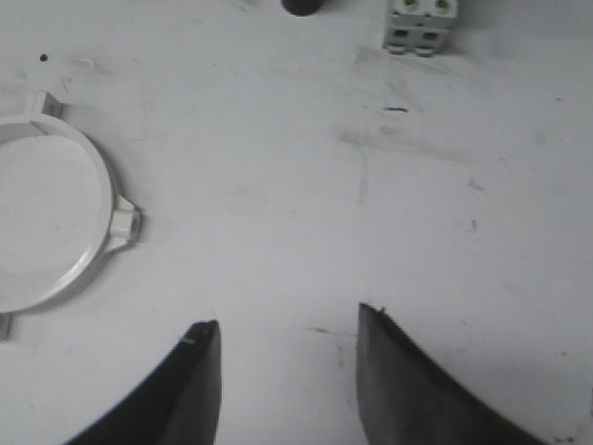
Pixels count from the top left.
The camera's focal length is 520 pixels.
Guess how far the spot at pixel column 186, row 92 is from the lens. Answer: 33.5 cm
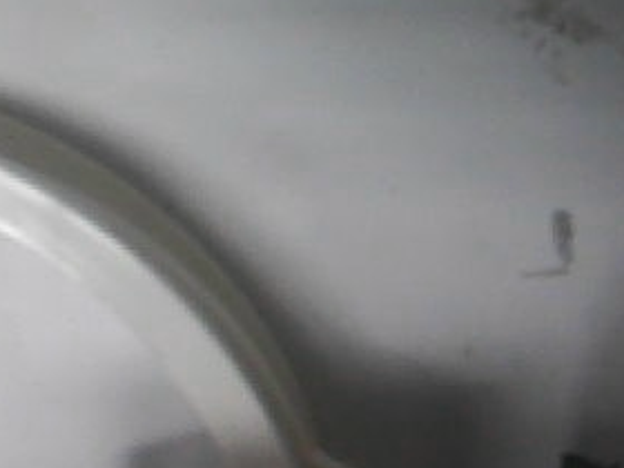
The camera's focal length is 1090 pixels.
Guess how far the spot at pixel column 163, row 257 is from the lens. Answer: 12.0 cm
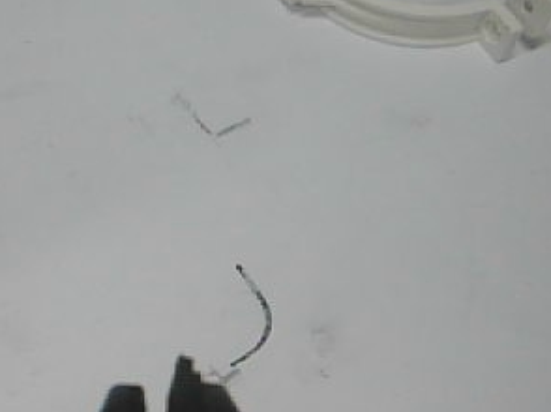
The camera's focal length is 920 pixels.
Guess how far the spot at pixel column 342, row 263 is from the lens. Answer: 36.2 cm
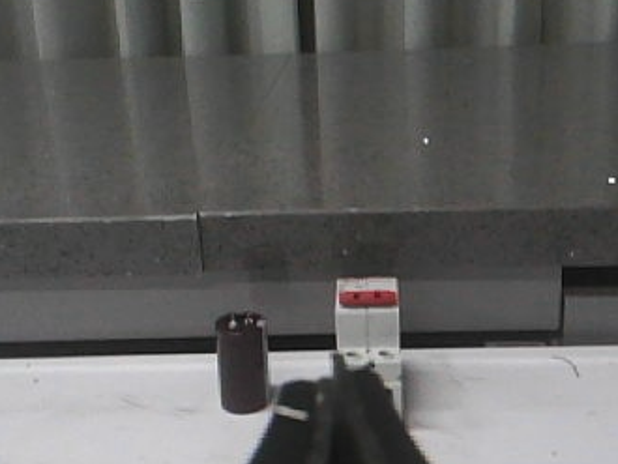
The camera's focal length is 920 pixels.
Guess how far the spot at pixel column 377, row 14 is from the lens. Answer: 120.7 cm
